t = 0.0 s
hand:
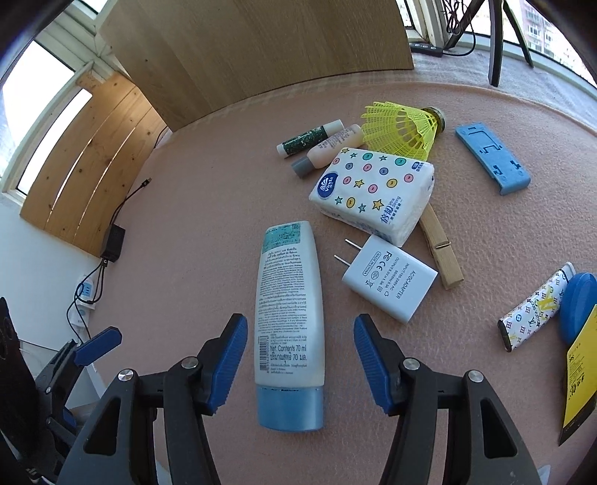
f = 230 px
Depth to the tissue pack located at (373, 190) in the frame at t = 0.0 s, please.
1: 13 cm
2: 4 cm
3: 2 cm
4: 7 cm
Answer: 1
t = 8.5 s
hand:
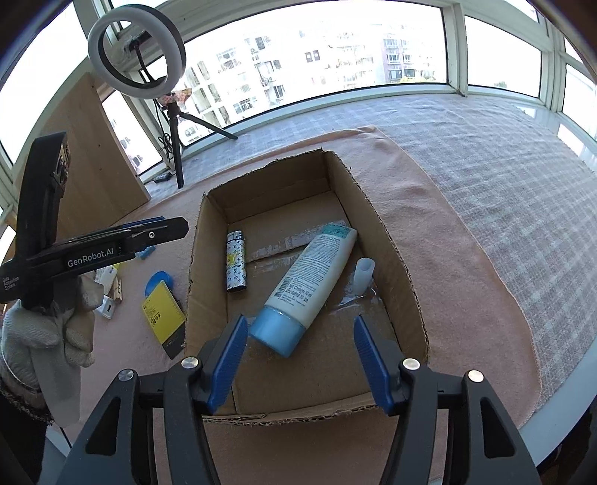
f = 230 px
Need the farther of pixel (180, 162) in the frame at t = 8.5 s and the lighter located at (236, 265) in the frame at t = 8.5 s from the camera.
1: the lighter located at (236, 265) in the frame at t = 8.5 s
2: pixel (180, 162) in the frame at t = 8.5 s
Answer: 2
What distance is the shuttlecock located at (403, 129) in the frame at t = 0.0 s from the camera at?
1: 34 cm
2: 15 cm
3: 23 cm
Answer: 2
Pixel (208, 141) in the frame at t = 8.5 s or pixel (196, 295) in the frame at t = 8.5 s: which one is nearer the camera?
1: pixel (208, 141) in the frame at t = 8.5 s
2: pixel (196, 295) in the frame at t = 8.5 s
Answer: 2
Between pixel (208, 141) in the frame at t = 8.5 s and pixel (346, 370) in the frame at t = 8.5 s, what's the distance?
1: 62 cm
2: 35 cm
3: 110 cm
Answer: 1
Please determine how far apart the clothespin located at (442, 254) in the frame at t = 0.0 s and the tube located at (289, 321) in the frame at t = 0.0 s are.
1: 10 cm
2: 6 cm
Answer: 1
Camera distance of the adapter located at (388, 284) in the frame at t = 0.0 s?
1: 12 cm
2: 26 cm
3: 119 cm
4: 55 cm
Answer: 1
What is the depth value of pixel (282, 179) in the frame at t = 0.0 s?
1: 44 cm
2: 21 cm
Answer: 2
